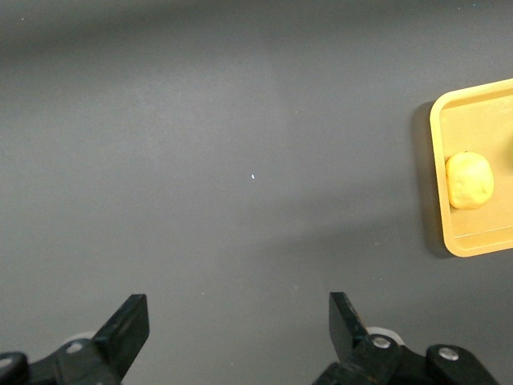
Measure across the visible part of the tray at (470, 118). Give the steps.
True size ≈ 26.5 cm
Edges: (471, 87), (471, 255)
Apparent size = 255 − 87 = 168 px
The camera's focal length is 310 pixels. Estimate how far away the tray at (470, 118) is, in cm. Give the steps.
Depth = focal length × true size ÷ apparent size = 310 × 26.5 ÷ 168 = 48.9 cm
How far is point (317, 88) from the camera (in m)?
0.485
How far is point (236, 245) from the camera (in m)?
0.523
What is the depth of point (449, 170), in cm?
47.7
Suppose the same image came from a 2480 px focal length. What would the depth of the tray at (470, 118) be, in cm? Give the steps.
Depth = focal length × true size ÷ apparent size = 2480 × 26.5 ÷ 168 = 391.2 cm
